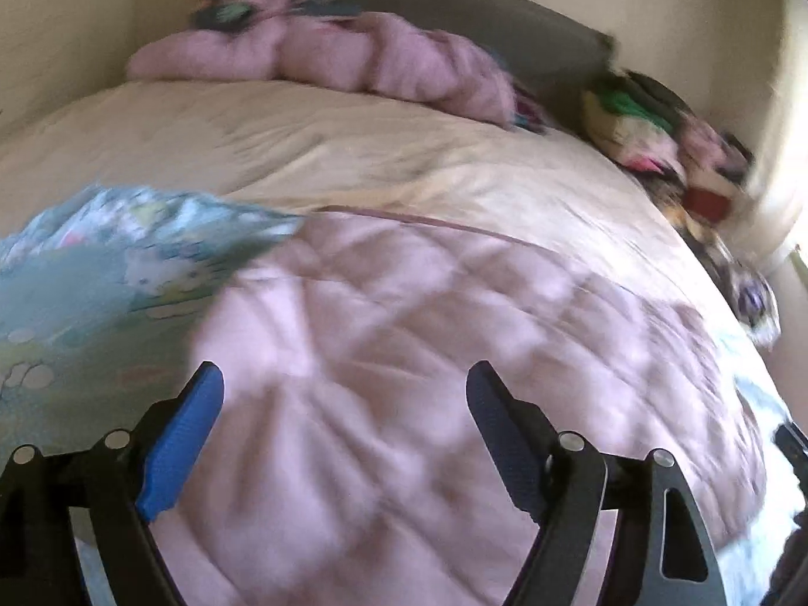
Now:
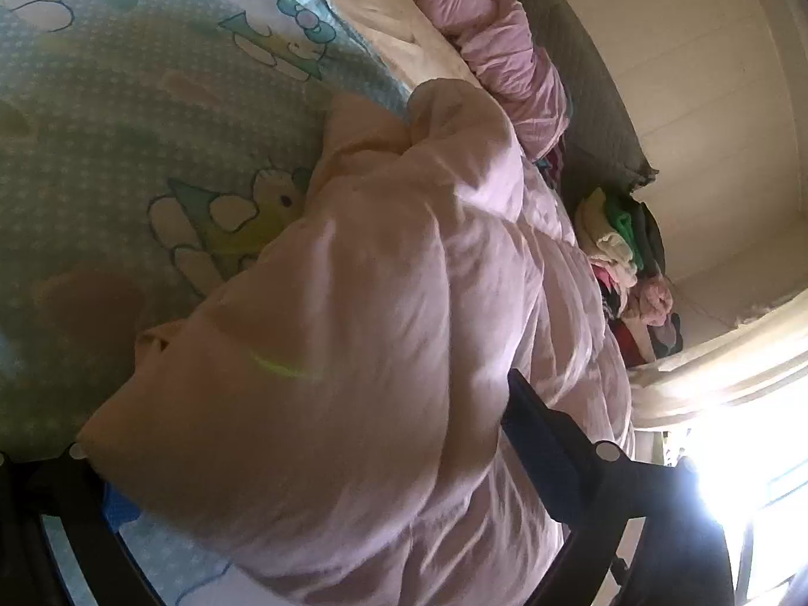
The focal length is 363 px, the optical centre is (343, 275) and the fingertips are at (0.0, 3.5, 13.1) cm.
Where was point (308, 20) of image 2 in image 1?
[188, 248]
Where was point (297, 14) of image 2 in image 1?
[179, 251]
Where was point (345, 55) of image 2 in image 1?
[229, 253]
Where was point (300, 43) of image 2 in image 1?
[193, 271]
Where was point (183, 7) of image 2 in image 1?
[106, 315]
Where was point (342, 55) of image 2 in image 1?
[227, 254]
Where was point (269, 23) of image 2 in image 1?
[162, 279]
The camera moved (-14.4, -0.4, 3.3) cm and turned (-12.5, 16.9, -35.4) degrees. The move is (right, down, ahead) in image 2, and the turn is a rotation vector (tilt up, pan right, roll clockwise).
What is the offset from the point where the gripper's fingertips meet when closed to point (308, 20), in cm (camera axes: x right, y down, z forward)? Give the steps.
Same point in image 1: (188, 248)
Lens distortion: noticeable, but triangulation still works here
With the camera's turn undone = (188, 248) rotated by (12.5, -16.9, 35.4) degrees = (115, 9)
Disparity in x = 115 - 308 = -193 px
Pixels from centre = 115 - 343 = -228 px
Depth = (focal length * move right - pixels from centre * move ahead) / disparity = (363 * (-14.4) - (-228) * 3.3) / (-193) = (-5227.2 - (-752.4)) / (-193) = -4474.8 / (-193) = 23.2 cm
Right of the camera ~ -2.7 cm
Down from the camera ~ -20.0 cm
Offset = (right, down, depth) - fingertips = (-2.7, -20.0, 23.2) - (0.0, 3.5, 13.1) = (-2.7, -23.5, 10.1) cm
Would the fingertips close on that exact spot? no
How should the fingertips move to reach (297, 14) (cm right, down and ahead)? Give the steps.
Same point in image 1: (179, 251)
Lens distortion: noticeable, but triangulation still works here
With the camera's turn undone = (179, 251) rotated by (12.5, -16.9, 35.4) degrees = (102, 3)
Disparity in x = 102 - 297 = -195 px
Pixels from centre = 102 - 343 = -241 px
Depth = (focal length * move right - pixels from centre * move ahead) / disparity = (363 * (-14.4) - (-241) * 3.3) / (-195) = (-5227.2 - (-795.3)) / (-195) = -4431.9 / (-195) = 22.7 cm
Right of the camera ~ -3.5 cm
Down from the camera ~ -20.2 cm
Offset = (right, down, depth) - fingertips = (-3.5, -20.2, 22.7) - (0.0, 3.5, 13.1) = (-3.5, -23.7, 9.6) cm
Would the fingertips close on that exact spot? no
